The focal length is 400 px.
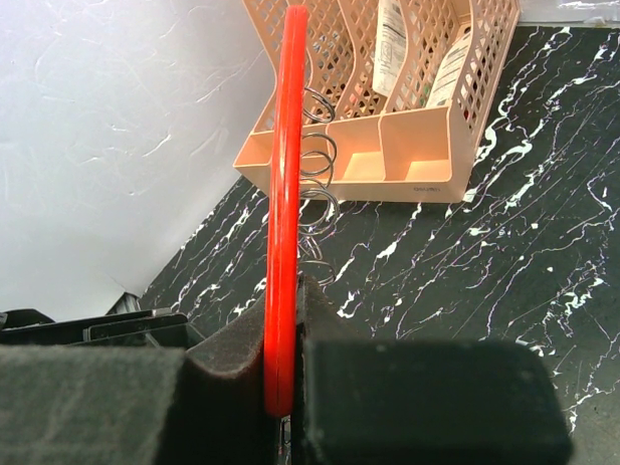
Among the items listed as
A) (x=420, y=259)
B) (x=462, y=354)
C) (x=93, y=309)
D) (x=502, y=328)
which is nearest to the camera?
(x=462, y=354)

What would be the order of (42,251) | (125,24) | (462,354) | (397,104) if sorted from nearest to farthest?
(462,354), (397,104), (125,24), (42,251)

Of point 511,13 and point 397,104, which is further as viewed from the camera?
point 511,13

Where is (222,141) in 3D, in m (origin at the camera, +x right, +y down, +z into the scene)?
(-0.163, -0.170, 0.739)

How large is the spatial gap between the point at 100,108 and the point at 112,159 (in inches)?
3.17

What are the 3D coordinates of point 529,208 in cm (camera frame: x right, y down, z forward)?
(22.1, -2.4, 39.4)

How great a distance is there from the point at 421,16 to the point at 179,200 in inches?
19.82

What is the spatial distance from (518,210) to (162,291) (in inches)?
23.02

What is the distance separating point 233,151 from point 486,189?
19.06 inches

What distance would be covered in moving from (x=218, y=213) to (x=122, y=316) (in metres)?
0.54

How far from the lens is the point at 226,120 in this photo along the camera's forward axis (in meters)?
0.73

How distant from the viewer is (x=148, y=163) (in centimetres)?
68.5

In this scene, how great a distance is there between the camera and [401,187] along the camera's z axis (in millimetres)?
464

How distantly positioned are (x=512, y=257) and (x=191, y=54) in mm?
572

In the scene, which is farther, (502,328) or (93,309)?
(93,309)

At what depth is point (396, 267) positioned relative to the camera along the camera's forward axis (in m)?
0.45

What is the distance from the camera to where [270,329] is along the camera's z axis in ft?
0.29

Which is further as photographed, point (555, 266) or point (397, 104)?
point (397, 104)

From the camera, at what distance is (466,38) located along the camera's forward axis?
533 millimetres

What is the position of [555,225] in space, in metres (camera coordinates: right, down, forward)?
(0.233, -0.007, 0.370)

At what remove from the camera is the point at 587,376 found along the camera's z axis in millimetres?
297

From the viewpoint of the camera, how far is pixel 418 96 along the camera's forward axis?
51.2 centimetres

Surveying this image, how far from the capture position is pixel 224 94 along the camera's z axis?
0.71 metres
